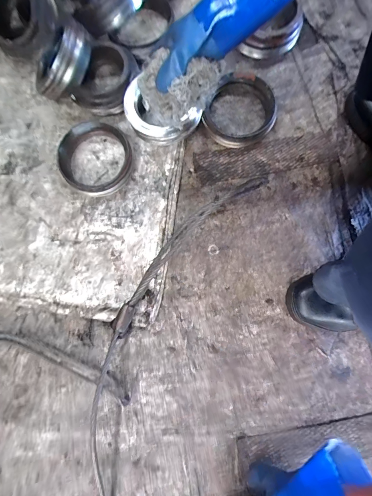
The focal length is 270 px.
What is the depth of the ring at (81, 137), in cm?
57.1
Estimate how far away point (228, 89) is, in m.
0.55
